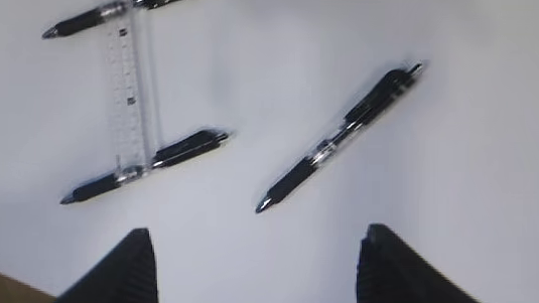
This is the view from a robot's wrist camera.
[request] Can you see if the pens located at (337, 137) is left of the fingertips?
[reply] no
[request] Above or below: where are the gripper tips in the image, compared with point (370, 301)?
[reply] The gripper tips appear above point (370, 301) in the image.
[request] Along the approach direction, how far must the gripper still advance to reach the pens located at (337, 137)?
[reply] 0.193 m or so.
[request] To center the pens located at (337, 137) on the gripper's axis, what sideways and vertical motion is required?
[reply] To line the gripper up with the pens located at (337, 137) in its own frame, it should move 0.059 m to the right and 0.061 m down.
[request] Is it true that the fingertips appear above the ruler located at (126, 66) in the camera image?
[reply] No.
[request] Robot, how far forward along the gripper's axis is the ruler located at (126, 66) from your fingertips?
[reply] Something like 0.260 m.
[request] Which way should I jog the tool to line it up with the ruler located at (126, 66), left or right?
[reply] left
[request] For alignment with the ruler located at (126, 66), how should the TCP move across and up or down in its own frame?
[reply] Shift 0.089 m to the left and 0.032 m down.
